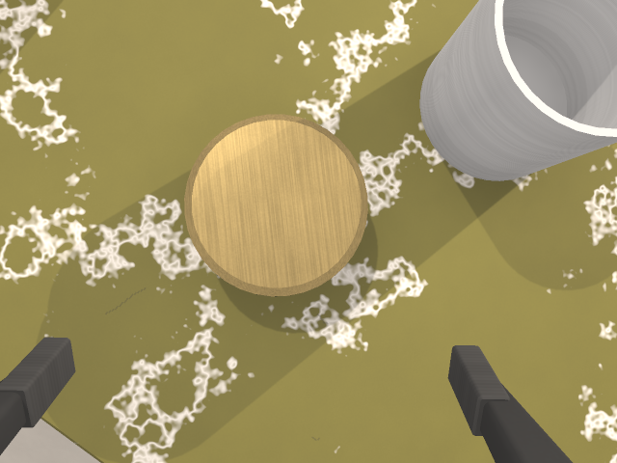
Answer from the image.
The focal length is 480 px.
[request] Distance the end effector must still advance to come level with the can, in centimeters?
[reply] about 10.9 cm
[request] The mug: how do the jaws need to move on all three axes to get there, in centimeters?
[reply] right by 8.6 cm / up by 5.3 cm / forward by 9.3 cm
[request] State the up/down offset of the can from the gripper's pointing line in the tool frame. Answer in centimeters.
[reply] up by 0.8 cm
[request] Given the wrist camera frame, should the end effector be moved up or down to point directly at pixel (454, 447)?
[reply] down
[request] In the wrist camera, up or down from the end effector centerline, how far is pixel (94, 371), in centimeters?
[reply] down by 7.8 cm
